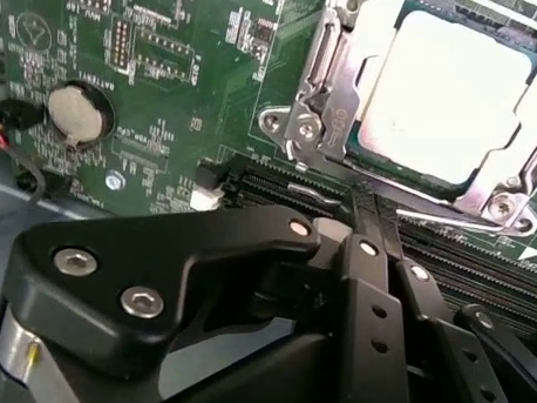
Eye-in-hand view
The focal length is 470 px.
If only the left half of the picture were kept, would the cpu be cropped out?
Yes
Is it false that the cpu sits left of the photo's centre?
Yes
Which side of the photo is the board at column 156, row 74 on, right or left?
Left
